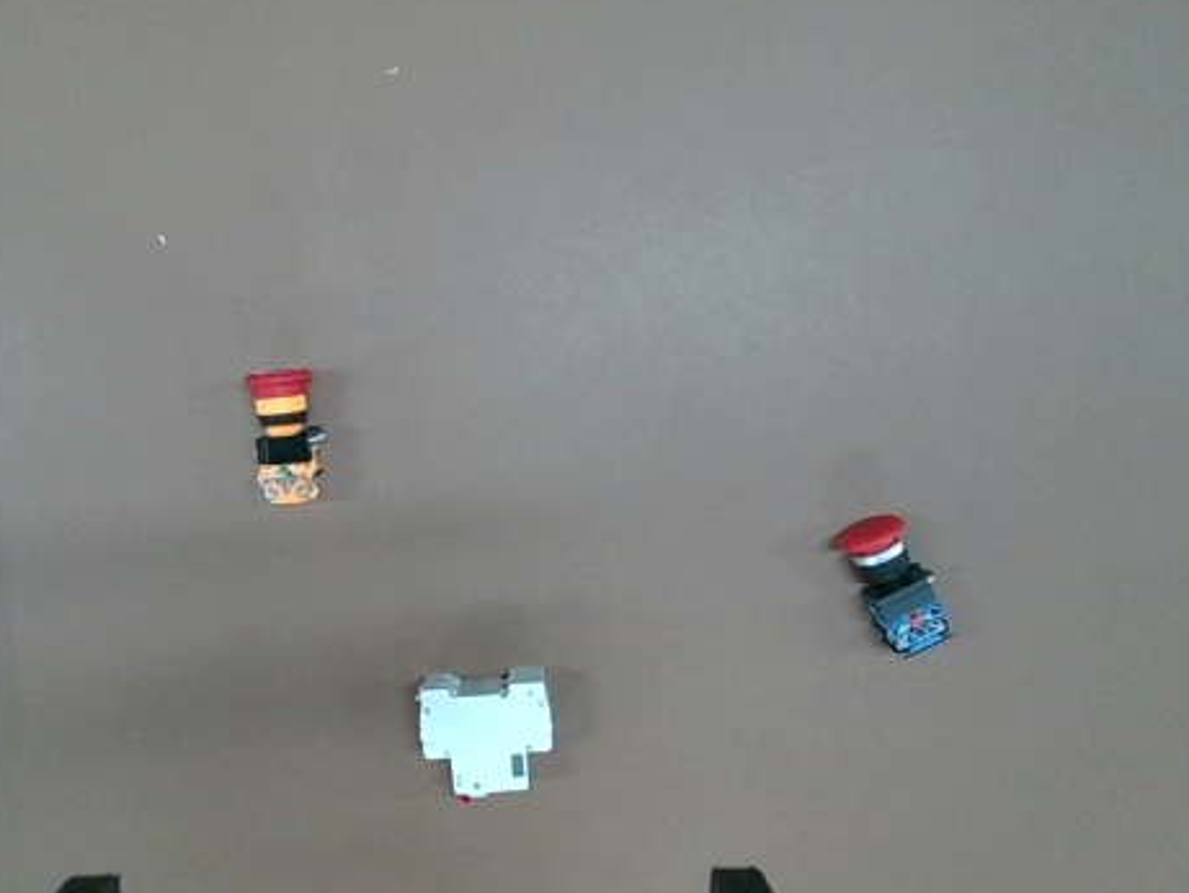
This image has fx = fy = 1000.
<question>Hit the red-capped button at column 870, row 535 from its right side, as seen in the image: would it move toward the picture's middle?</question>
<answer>yes</answer>
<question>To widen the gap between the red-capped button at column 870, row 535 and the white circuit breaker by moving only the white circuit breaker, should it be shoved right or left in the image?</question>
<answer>left</answer>
